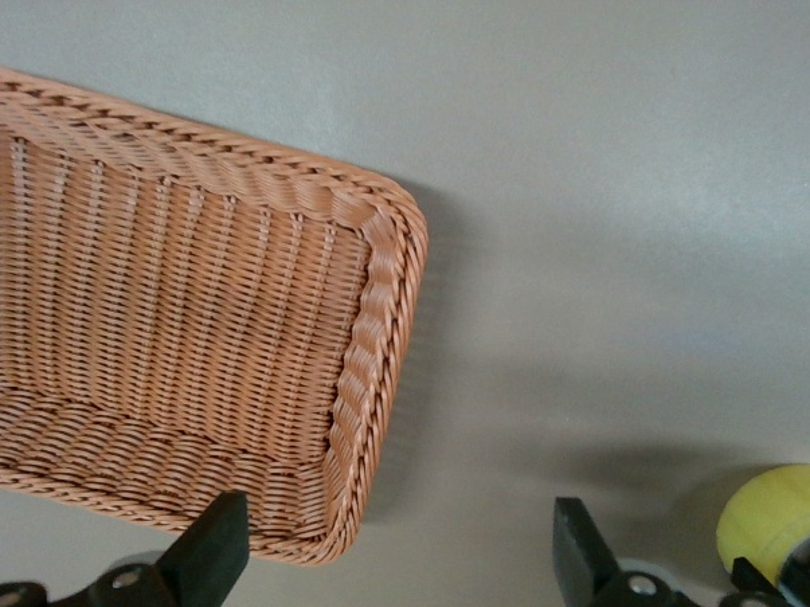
the tape at pixel (795, 510) left/right from fingers - right by 24.4 centimeters
the brown basket at pixel (210, 285) along-axis offset from the fingertips - 18.5 centimeters
remaining stroke from the jaw tips to the tape at pixel (795, 510) - 16.4 centimeters
the brown basket at pixel (210, 285) up/down from approach axis (gripper frame) - up by 7.4 centimeters
fingertip-to-brown basket at pixel (210, 285) lateral offset - left by 13.8 centimeters
